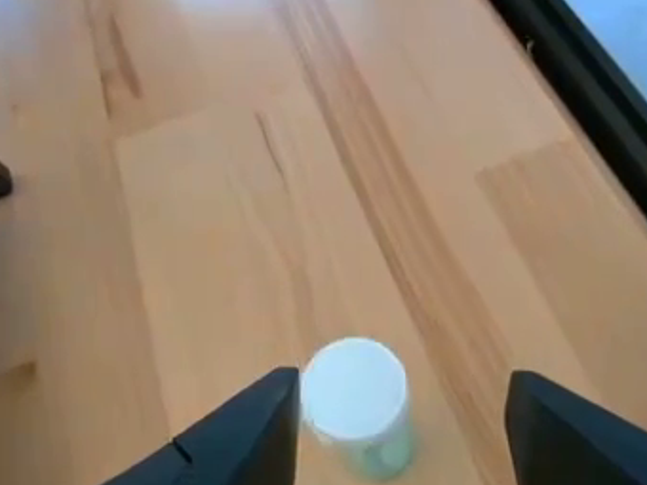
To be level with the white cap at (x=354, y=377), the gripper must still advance 1.6 inches.
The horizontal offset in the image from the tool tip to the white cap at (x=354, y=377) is 0.4 inches left.
